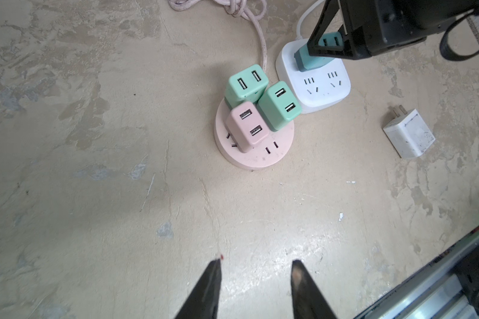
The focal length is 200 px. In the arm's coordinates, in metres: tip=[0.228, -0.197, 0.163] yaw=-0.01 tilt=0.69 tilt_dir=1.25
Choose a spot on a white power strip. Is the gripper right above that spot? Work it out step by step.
White power strip: at (320, 86)
Where the gripper would land: (223, 205)
Gap right in the picture ~ 0.131 m
Gap up in the picture ~ 0.149 m
Picture right, in the arm's axes = (cos(yaw), sin(yaw)) = (cos(-0.01), sin(-0.01)) = (1.000, -0.010)
Picture up, in the arm's axes = (-sin(yaw), cos(yaw)) = (0.010, 1.000)
Move = gap right * picture right + gap up * picture up = 0.131 * (1.000, -0.010) + 0.149 * (0.010, 1.000) = (0.132, 0.148) m
New position = tip + move = (0.228, -0.197) + (0.132, 0.148) = (0.360, -0.049) m
Length of the move = sqrt(0.132**2 + 0.148**2) = 0.198 m
Lined up (within 0.02 m)? 0.198 >= 0.02, so no
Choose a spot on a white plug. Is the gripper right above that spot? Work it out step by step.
White plug: at (409, 134)
Where the gripper would land: (223, 205)
Gap right in the picture ~ 0.278 m
Gap up in the picture ~ 0.089 m
Picture right, in the arm's axes = (cos(yaw), sin(yaw)) = (cos(-0.01), sin(-0.01)) = (1.000, -0.010)
Picture up, in the arm's axes = (-sin(yaw), cos(yaw)) = (0.010, 1.000)
Move = gap right * picture right + gap up * picture up = 0.278 * (1.000, -0.010) + 0.089 * (0.010, 1.000) = (0.279, 0.086) m
New position = tip + move = (0.228, -0.197) + (0.279, 0.086) = (0.507, -0.111) m
Length of the move = sqrt(0.279**2 + 0.086**2) = 0.292 m
Lined up (within 0.02 m)? 0.292 >= 0.02, so no
